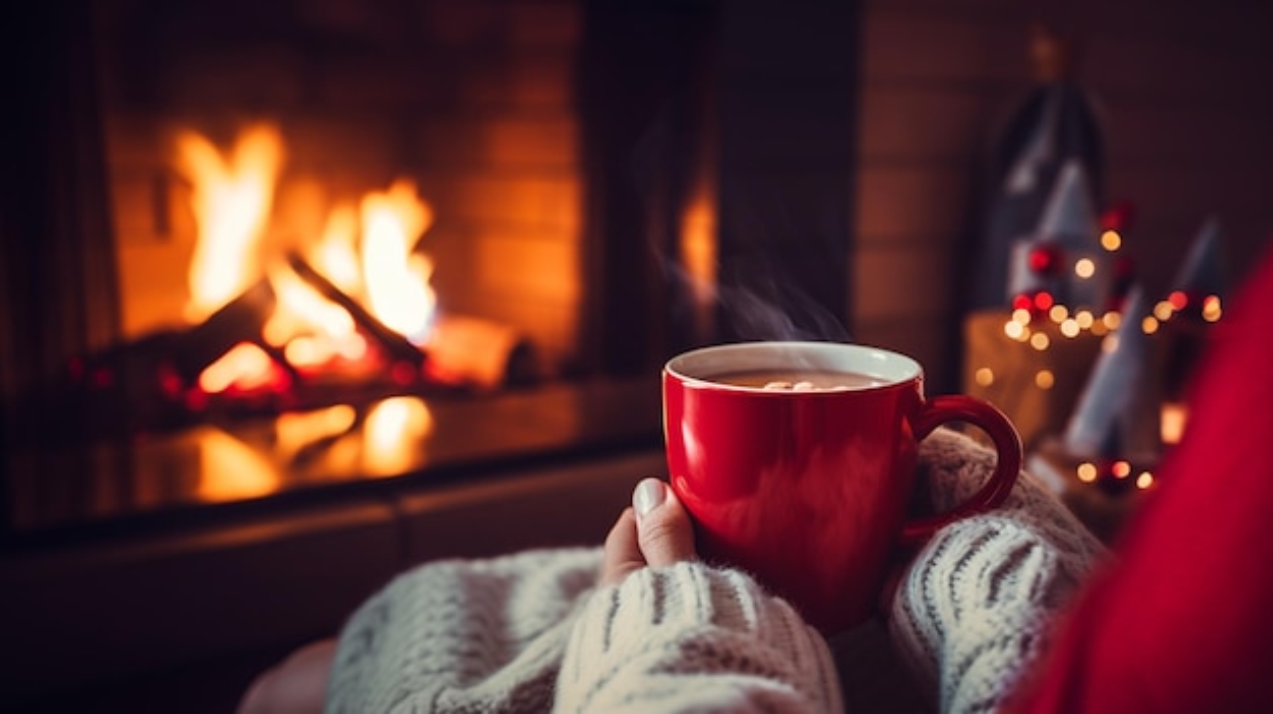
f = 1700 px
Find the depth of the red mug @ column 814, row 464.
Answer:
Its depth is about 58.9 centimeters.
Not the pixel distance, the real one: how far is the mug handle @ column 1001, row 466 from the red mug @ column 814, row 464?
Answer:
It comes to 6.9 centimeters.
Give the depth of the mug handle relative to the camera.
Answer:
It's about 60.1 centimeters away.
Could you tell me how far apart the surface at column 761, row 456 and the surface at column 726, row 411 really are?
Answer:
Roughly 2.0 centimeters in a straight line.
